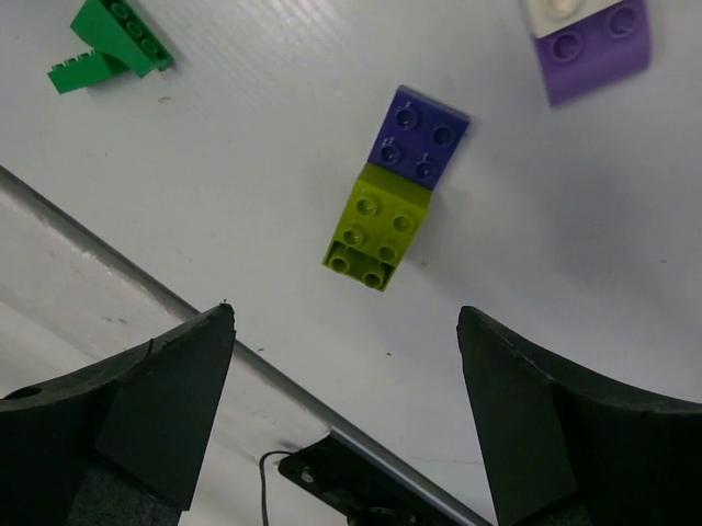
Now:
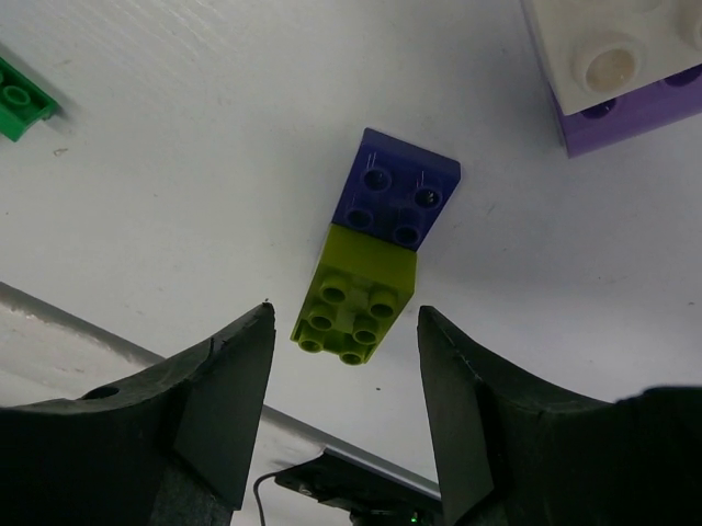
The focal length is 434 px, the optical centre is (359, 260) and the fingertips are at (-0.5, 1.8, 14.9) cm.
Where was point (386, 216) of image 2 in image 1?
[410, 152]
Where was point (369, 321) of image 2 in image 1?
[390, 239]
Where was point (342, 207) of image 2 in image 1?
[377, 146]
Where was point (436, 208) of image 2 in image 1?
[449, 146]
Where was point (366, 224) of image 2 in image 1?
[394, 159]
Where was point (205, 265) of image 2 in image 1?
[254, 210]
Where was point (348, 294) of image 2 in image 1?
[375, 209]
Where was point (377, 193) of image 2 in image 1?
[405, 131]
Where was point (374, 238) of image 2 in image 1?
[399, 172]
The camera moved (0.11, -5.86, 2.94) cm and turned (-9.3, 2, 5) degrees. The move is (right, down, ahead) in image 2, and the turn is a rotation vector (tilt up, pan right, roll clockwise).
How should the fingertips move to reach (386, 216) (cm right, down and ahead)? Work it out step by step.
Same point in image 1: (410, 152)
Lens distortion: small
With the camera's turn undone = (410, 152) rotated by (9.3, -2, -5) degrees = (384, 70)
Disparity in y = 70 - 216 = -146 px
Pixels from centre = 70 - 260 = -190 px
Depth = (focal length * move down - pixels from centre * move ahead) / disparity = (434 * (-5.86) - (-190) * 2.94) / (-146) = (-2543.24 - (-558.6)) / (-146) = -1984.64 / (-146) = 13.6 cm
Right of the camera = (x - centre x) * depth / focal length = (386 - 359) * 13.6 / 434 = 0.8 cm
Down from the camera = (y - centre y) * depth / focal length = (216 - 260) * 13.6 / 434 = -1.4 cm
From the fingertips = (right, down, depth) - fingertips = (0.8, -1.4, 13.6) - (-0.5, 1.8, 14.9) = (1.3, -3.2, -1.3) cm
Is that point where the fingertips would close? no
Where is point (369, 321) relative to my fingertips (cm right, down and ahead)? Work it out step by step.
Same point in image 1: (390, 239)
Lens distortion: small
With the camera's turn undone = (390, 239) rotated by (9.3, -2, -5) degrees = (370, 165)
Disparity in y = 165 - 321 = -156 px
Pixels from centre = 165 - 260 = -95 px
Depth = (focal length * move down - pixels from centre * move ahead) / disparity = (434 * (-5.86) - (-95) * 2.94) / (-156) = (-2543.24 - (-279.3)) / (-156) = -2263.94 / (-156) = 14.5 cm
Right of the camera = (x - centre x) * depth / focal length = (369 - 359) * 14.5 / 434 = 0.3 cm
Down from the camera = (y - centre y) * depth / focal length = (321 - 260) * 14.5 / 434 = 2.0 cm
From the fingertips = (right, down, depth) - fingertips = (0.3, 2.0, 14.5) - (-0.5, 1.8, 14.9) = (0.8, 0.2, -0.4) cm
Is that point where the fingertips would close? yes
